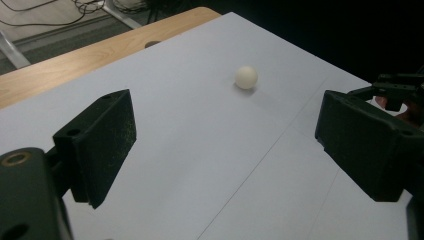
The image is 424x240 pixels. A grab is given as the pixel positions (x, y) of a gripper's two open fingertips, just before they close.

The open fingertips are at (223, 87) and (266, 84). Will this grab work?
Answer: Yes

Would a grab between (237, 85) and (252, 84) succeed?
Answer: No

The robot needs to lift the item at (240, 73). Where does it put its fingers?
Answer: [[221, 79], [266, 88]]

